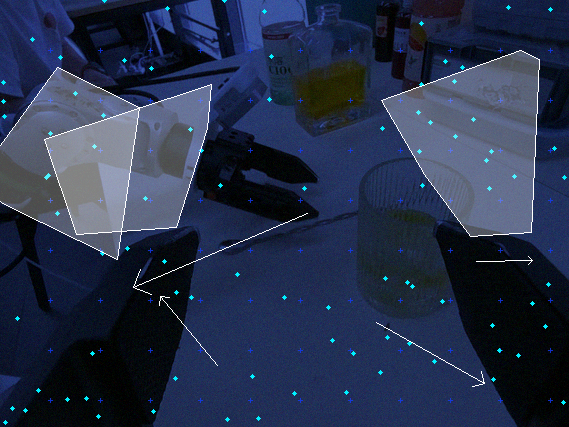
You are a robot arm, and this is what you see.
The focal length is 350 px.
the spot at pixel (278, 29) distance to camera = 46.4 cm
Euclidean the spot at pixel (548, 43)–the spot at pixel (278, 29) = 30.9 cm
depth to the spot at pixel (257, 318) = 25.7 cm
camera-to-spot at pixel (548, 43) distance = 36.1 cm
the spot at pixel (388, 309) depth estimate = 25.2 cm
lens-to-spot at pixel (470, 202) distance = 20.1 cm
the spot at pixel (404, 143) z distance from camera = 42.1 cm
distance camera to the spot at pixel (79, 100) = 27.3 cm
